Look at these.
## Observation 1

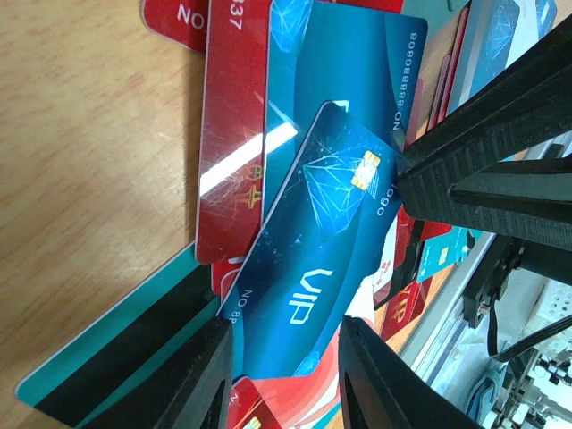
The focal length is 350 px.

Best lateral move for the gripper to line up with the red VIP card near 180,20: left.
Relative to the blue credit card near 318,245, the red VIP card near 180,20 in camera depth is closer.
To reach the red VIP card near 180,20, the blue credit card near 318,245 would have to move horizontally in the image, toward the left.
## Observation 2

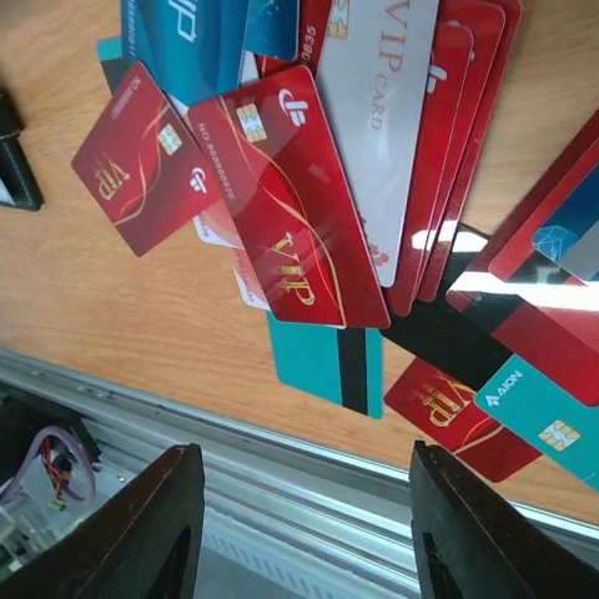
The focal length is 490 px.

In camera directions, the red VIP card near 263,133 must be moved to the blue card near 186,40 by 2.4 centimetres left, 2.9 centimetres up and 0.1 centimetres back.
